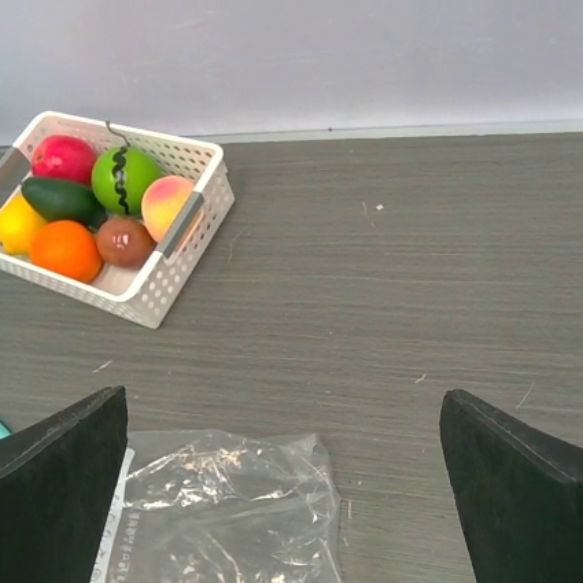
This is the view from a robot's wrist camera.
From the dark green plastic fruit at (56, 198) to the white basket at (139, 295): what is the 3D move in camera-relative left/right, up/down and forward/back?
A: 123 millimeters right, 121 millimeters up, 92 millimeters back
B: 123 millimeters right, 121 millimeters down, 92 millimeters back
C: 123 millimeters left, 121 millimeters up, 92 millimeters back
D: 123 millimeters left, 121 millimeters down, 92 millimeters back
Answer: B
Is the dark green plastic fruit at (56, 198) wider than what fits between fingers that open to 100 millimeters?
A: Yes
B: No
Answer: B
